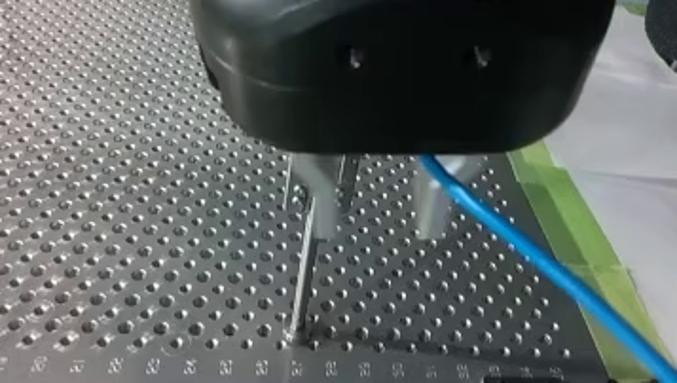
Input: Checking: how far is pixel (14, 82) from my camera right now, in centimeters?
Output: That's 50.4 centimeters.
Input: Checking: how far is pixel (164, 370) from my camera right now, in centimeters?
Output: That's 31.8 centimeters.
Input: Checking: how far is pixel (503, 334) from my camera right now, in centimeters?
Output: That's 37.0 centimeters.
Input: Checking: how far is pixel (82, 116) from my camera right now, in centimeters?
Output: That's 48.2 centimeters.
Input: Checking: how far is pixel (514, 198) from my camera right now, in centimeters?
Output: That's 47.9 centimeters.
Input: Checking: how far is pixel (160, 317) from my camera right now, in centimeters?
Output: That's 34.4 centimeters.
